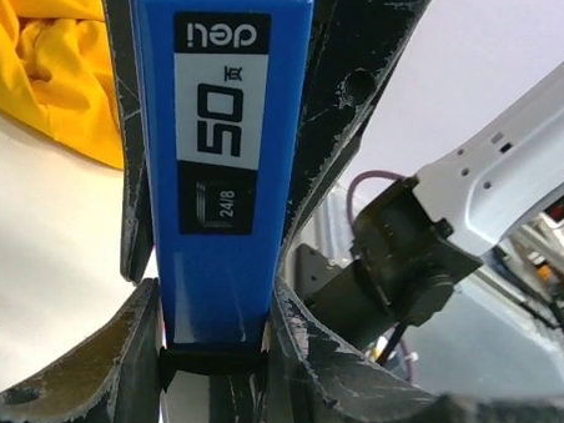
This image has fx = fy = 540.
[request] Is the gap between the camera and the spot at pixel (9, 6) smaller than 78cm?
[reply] yep
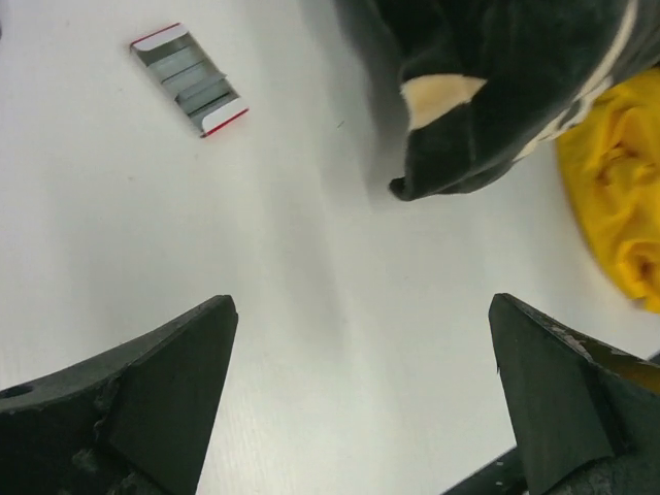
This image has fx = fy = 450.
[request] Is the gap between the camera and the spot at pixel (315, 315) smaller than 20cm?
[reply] nope
